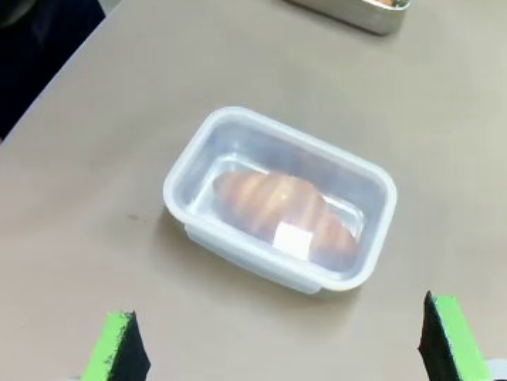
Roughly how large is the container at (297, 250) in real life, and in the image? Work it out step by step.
Actual size ≈ 19.7 cm
Edge pixels: (179, 158), (380, 248)
Size in pixels = √((380 − 179)² + (248 − 158)²) = 220 px
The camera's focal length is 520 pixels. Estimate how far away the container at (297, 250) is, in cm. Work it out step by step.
Distance from the camera = focal length × actual size / size in pixels = 520 × 19.7 / 220 = 46.6 cm
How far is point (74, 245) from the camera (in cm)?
45.0
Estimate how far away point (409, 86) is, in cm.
62.8
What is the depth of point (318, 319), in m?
0.447
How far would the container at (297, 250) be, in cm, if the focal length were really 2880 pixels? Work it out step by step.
Distance from the camera = focal length × actual size / size in pixels = 2880 × 19.7 / 220 = 257.9 cm
